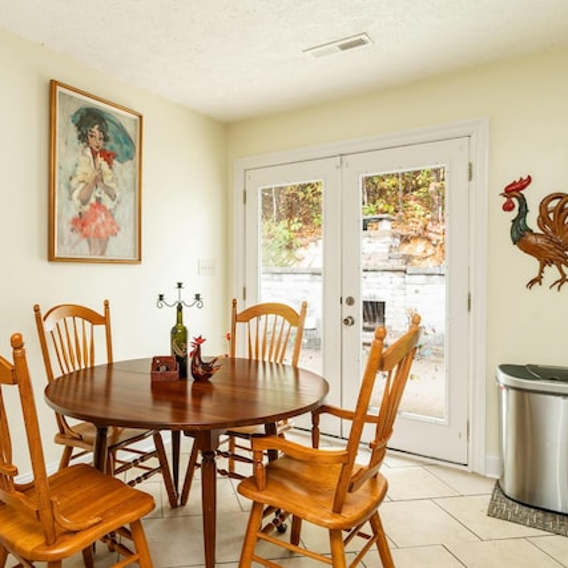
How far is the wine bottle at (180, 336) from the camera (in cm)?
219.3
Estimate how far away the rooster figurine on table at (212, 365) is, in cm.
211.1
